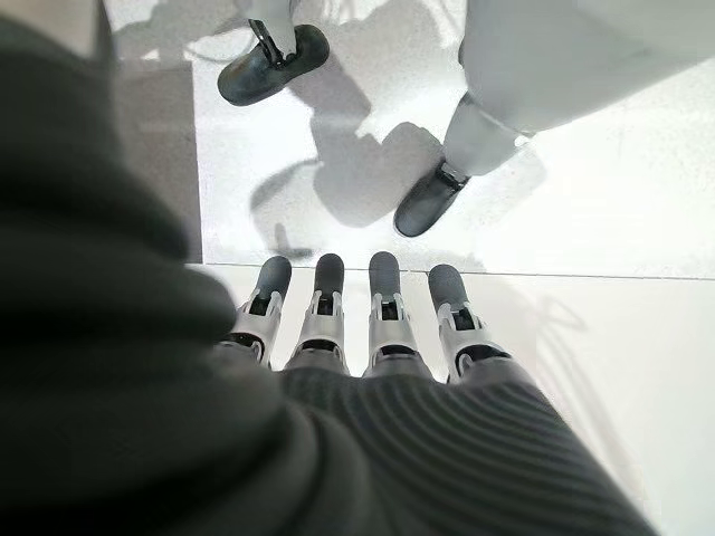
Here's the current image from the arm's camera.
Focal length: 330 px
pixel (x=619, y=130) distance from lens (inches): 19.4
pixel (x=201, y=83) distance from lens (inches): 22.4
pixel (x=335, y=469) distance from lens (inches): 2.1
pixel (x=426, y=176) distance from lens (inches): 20.2
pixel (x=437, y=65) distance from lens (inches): 19.8
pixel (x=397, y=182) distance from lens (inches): 20.9
